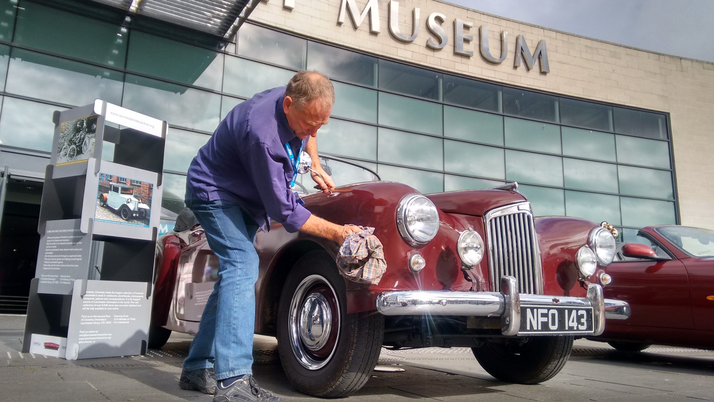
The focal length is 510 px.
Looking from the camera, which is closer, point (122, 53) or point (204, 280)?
point (204, 280)

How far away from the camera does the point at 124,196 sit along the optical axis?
162 inches

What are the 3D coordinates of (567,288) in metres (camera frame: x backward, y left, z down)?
(-3.05, -1.26, 0.52)

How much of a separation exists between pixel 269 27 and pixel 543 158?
8.93 m

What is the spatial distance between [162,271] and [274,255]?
6.94 feet

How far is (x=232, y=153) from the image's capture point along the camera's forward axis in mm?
2377

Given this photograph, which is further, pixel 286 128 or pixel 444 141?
pixel 444 141

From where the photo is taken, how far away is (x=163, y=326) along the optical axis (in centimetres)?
428

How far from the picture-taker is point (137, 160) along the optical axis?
4.53 m

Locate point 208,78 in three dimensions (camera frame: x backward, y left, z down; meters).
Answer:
(-11.98, 3.48, -2.86)

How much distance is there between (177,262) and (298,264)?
2016mm

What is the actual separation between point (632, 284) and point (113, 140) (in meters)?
5.01

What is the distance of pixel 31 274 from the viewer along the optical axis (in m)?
11.9

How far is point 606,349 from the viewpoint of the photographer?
6.31m

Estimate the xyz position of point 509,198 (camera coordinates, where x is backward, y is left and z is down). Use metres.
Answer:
(-2.90, -0.86, -0.02)

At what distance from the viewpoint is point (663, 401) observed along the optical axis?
2.69 m

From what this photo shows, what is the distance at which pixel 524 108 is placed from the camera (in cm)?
1560

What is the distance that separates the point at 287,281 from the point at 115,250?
2207 mm

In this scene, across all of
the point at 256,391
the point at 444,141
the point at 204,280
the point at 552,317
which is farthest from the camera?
the point at 444,141

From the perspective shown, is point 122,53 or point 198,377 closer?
point 198,377

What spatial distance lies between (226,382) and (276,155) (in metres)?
0.96

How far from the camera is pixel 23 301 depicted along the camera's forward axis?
1084cm

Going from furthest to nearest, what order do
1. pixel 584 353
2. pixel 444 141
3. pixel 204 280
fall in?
pixel 444 141 > pixel 584 353 > pixel 204 280
